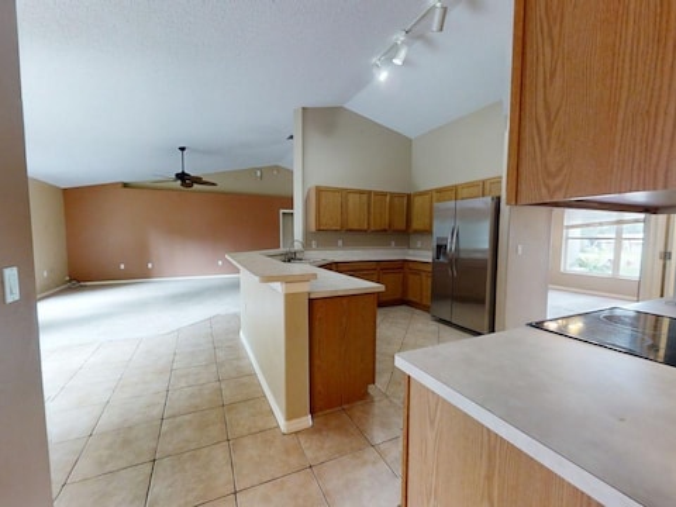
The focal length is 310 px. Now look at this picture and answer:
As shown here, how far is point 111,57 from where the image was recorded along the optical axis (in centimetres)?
236

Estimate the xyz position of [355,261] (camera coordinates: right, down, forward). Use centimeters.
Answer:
(26, 12, 493)

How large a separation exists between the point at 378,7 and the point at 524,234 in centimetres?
269

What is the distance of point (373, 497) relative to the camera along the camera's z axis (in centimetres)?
150

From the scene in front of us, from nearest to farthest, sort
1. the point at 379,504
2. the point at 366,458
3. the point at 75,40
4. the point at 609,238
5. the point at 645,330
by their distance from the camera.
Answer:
1. the point at 645,330
2. the point at 379,504
3. the point at 366,458
4. the point at 75,40
5. the point at 609,238

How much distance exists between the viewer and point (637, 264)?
5978 mm

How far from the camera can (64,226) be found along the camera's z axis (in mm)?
6947

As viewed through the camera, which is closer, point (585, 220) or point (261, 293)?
point (261, 293)

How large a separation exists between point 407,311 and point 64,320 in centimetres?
503

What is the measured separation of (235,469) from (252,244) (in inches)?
302

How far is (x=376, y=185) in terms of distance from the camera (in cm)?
528

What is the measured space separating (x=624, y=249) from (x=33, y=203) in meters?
11.3

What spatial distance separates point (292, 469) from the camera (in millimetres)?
1656

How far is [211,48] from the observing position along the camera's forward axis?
8.21 feet

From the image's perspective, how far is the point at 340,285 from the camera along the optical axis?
7.42ft

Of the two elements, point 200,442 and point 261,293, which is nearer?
point 200,442

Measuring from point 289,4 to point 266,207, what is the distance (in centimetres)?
702

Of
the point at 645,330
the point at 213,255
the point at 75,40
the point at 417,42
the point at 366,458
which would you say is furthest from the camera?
the point at 213,255

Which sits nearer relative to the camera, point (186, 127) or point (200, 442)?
point (200, 442)

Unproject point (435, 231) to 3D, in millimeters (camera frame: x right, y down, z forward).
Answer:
(1342, -305, 4370)

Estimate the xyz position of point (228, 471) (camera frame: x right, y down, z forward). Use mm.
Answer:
(-589, 1161, 1633)

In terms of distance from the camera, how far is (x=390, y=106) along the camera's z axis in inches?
186

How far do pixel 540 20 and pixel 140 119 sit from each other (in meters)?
4.30
